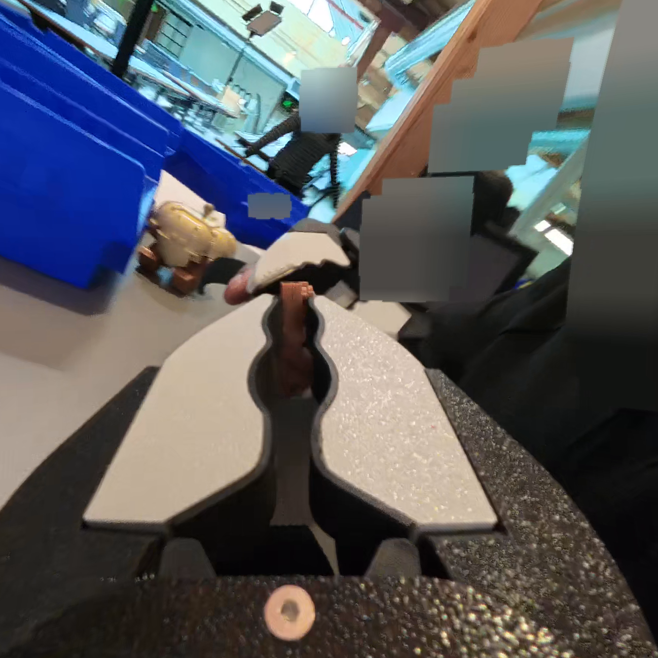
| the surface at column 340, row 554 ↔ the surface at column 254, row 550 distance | 0.056 m |
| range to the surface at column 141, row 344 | 0.270 m |
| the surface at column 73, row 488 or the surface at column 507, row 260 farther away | the surface at column 507, row 260 |
